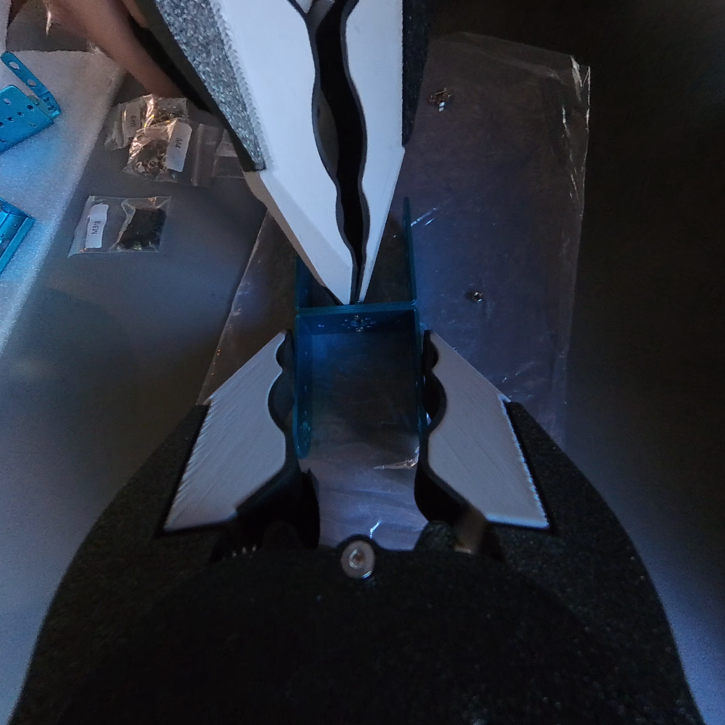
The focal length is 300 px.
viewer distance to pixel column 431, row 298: 162 millimeters
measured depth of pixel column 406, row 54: 104 millimeters
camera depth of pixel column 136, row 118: 210 millimeters
